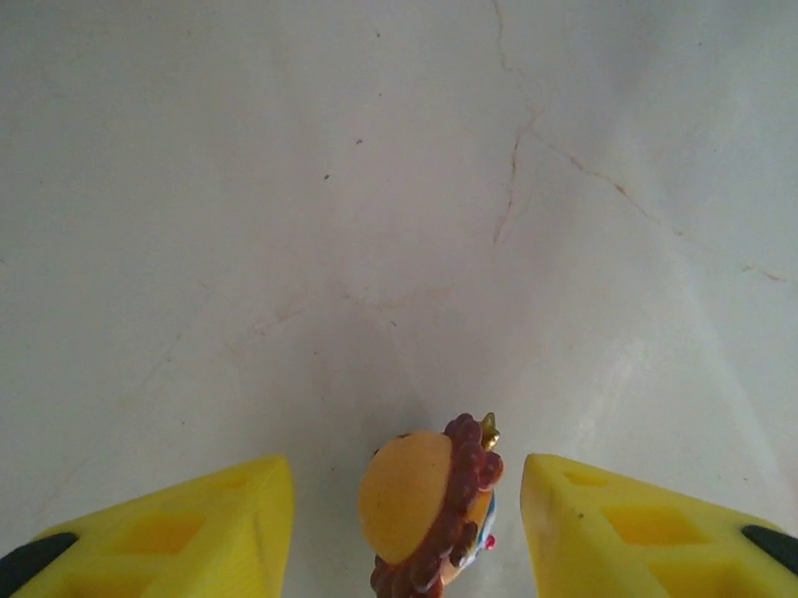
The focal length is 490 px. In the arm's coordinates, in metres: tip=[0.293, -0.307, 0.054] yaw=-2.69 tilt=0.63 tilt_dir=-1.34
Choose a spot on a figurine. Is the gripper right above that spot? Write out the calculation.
Figurine: at (424, 505)
Spot straight below the gripper: (407, 480)
Gap right in the picture ≈ 0.003 m
Gap up in the picture ≈ -0.004 m
Picture right, in the arm's axes = (cos(yaw), sin(yaw)) = (cos(-2.69), sin(-2.69)) = (-0.900, -0.436)
Picture up, in the arm's axes = (-sin(yaw), cos(yaw)) = (0.436, -0.900)
Move = gap right · picture right + gap up · picture up = 0.003 · (-0.900, -0.436) + (-0.004) · (0.436, -0.900) = (-0.004, 0.002) m
Target = tip + move = (0.293, -0.307) + (-0.004, 0.002) = (0.289, -0.305) m
Distance to move = √((-0.004)² + 0.002²) = 0.004 m
Lined up (within 0.02 m)? 0.004 < 0.02, so yes
